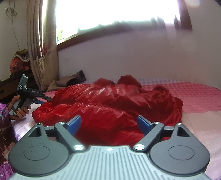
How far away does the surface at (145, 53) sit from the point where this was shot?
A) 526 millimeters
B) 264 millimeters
A) 526 millimeters

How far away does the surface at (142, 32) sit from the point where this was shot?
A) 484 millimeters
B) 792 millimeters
A) 484 millimeters

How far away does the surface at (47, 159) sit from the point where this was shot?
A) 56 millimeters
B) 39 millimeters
B) 39 millimeters

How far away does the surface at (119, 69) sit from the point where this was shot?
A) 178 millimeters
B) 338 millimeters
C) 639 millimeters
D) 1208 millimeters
C) 639 millimeters

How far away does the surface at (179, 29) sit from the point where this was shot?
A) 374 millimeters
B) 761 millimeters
A) 374 millimeters

